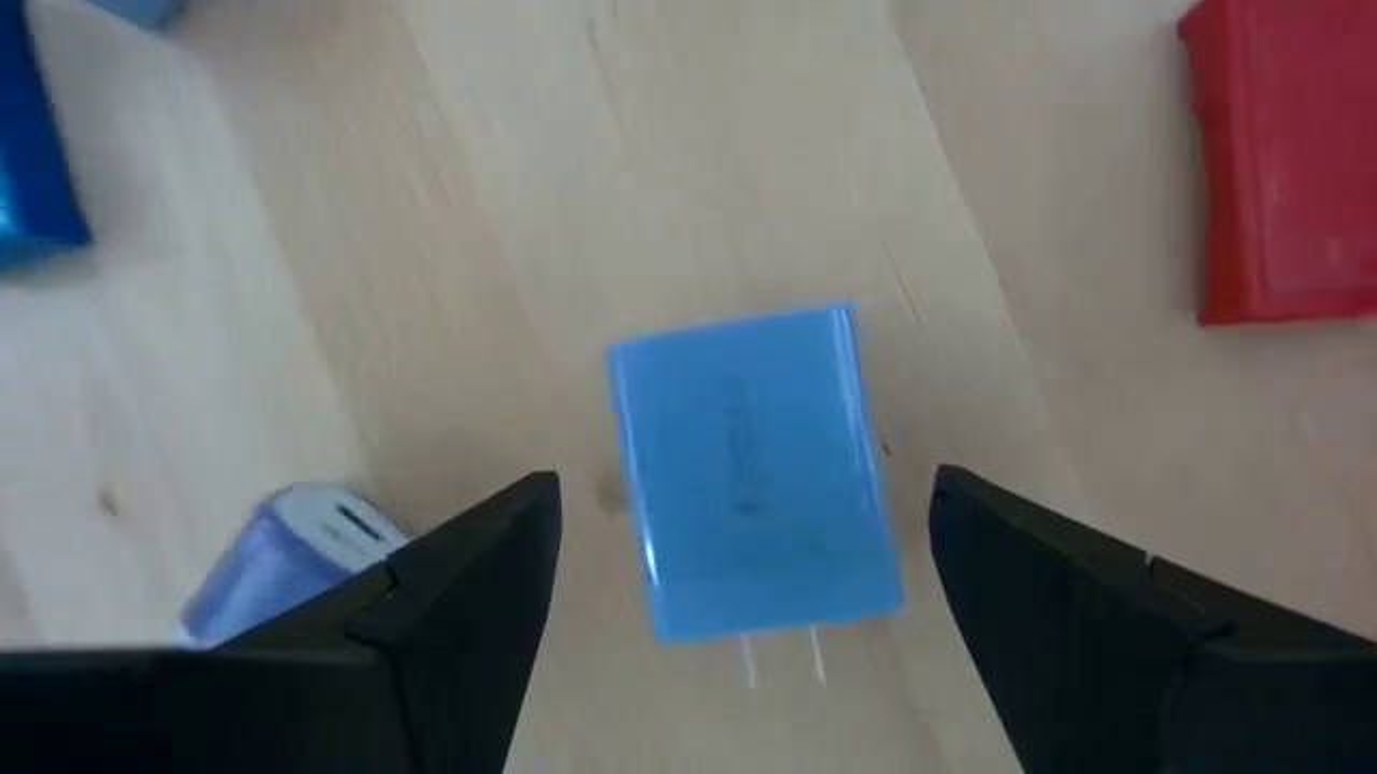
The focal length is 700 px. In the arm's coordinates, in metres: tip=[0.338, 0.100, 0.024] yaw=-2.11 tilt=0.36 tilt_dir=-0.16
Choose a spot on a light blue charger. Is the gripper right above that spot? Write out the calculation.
Light blue charger: pixel (751, 467)
Spot straight below the gripper: (755, 497)
Error right in the image ≈ 0.000 m
Error up in the image ≈ 0.004 m
Image right, in the arm's axes = (cos(yaw), sin(yaw)) = (cos(-2.11), sin(-2.11)) = (-0.513, -0.858)
Image up, in the arm's axes = (-sin(yaw), cos(yaw)) = (0.858, -0.513)
Move = error right · image right + error up · image up = 0.000 · (-0.513, -0.858) + 0.004 · (0.858, -0.513) = (0.003, -0.002) m
New position = tip + move = (0.338, 0.100) + (0.003, -0.002) = (0.341, 0.098) m
Distance to move = √(0.003² + (-0.002)²) = 0.004 m
Lined up (within 0.02 m)? 0.004 < 0.02, so yes
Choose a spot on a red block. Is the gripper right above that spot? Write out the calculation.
Red block: pixel (1287, 183)
Spot straight below the gripper: (755, 497)
Error right in the image ≈ 0.091 m
Error up in the image ≈ 0.053 m
Image right, in the arm's axes = (cos(yaw), sin(yaw)) = (cos(-2.11), sin(-2.11)) = (-0.513, -0.858)
Image up, in the arm's axes = (-sin(yaw), cos(yaw)) = (0.858, -0.513)
Move = error right · image right + error up · image up = 0.091 · (-0.513, -0.858) + 0.053 · (0.858, -0.513) = (-0.001, -0.105) m
New position = tip + move = (0.338, 0.100) + (-0.001, -0.105) = (0.337, -0.005) m
Distance to move = √((-0.001)² + (-0.105)²) = 0.105 m
Lined up (within 0.02 m)? 0.105 ≥ 0.02, so no
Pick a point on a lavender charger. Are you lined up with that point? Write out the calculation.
Lavender charger: pixel (282, 564)
Spot straight below the gripper: (755, 497)
Error right in the image ≈ -0.084 m
Error up in the image ≈ -0.014 m
Image right, in the arm's axes = (cos(yaw), sin(yaw)) = (cos(-2.11), sin(-2.11)) = (-0.513, -0.858)
Image up, in the arm's axes = (-sin(yaw), cos(yaw)) = (0.858, -0.513)
Move = error right · image right + error up · image up = -0.084 · (-0.513, -0.858) + (-0.014) · (0.858, -0.513) = (0.031, 0.079) m
New position = tip + move = (0.338, 0.100) + (0.031, 0.079) = (0.369, 0.179) m
Distance to move = √(0.031² + 0.079²) = 0.085 m
Lined up (within 0.02 m)? 0.085 ≥ 0.02, so no
